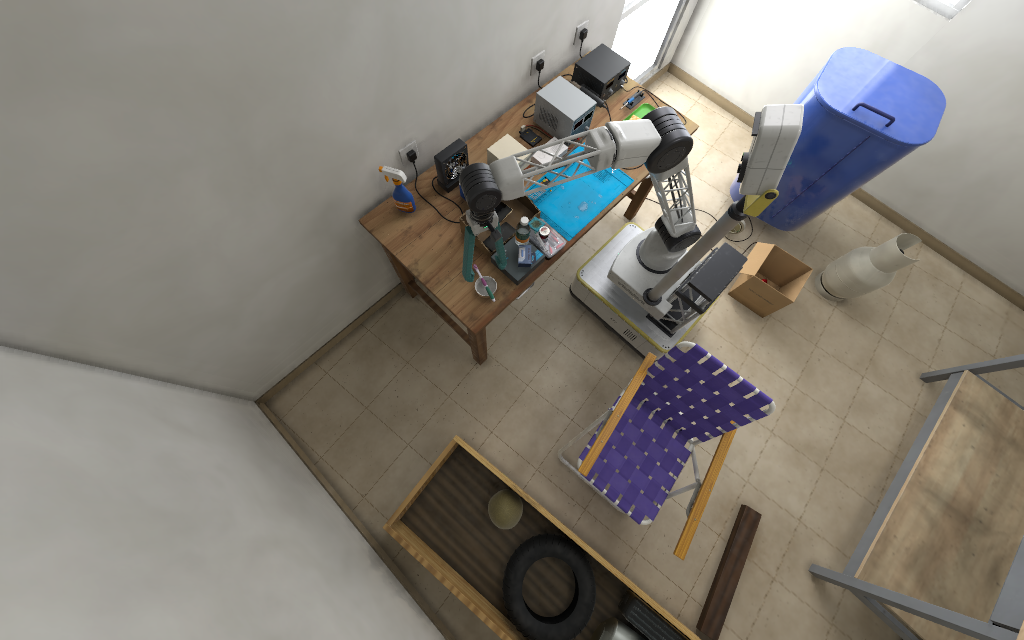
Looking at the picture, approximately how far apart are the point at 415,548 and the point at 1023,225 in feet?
12.32

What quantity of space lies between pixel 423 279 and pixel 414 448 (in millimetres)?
984

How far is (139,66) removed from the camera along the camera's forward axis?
791mm

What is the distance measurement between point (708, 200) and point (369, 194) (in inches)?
88.27

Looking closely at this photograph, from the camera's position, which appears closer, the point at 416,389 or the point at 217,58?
the point at 217,58

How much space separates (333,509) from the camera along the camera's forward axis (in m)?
1.75

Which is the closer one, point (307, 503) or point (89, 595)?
point (89, 595)

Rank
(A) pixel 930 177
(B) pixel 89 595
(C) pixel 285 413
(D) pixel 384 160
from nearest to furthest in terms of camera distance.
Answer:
(B) pixel 89 595 → (D) pixel 384 160 → (C) pixel 285 413 → (A) pixel 930 177

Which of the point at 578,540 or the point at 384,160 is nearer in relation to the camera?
the point at 384,160

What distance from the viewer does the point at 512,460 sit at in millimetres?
1993

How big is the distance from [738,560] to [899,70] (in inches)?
99.93

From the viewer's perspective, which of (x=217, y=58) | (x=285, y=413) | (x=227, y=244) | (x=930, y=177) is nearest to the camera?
(x=217, y=58)

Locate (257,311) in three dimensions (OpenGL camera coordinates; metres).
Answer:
(-1.033, 0.034, -1.535)

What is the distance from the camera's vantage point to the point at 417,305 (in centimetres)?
226.0

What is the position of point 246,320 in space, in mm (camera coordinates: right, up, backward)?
(-1070, -2, -1524)

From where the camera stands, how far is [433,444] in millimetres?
2001

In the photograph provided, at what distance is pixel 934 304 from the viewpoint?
2.43 metres

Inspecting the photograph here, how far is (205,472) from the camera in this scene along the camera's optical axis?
1.22m

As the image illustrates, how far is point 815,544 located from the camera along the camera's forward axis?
6.318 ft

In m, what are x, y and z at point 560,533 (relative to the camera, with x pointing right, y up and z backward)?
(0.239, -1.054, -1.866)

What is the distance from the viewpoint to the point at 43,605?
2.056 feet

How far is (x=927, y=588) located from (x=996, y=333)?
1.79m

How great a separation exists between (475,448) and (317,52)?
174.6 cm
